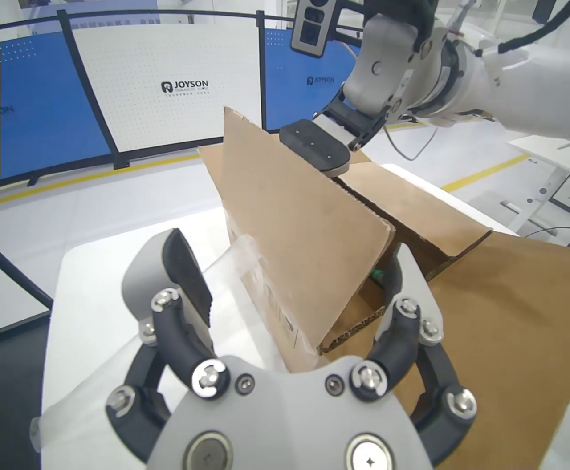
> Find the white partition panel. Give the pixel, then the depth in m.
177,52, 1.7 meters
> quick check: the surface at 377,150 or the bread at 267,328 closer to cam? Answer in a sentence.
I can't tell, because I don't see any bread.
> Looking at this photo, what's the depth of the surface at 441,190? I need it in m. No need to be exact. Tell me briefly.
Looks like 0.7 meters.
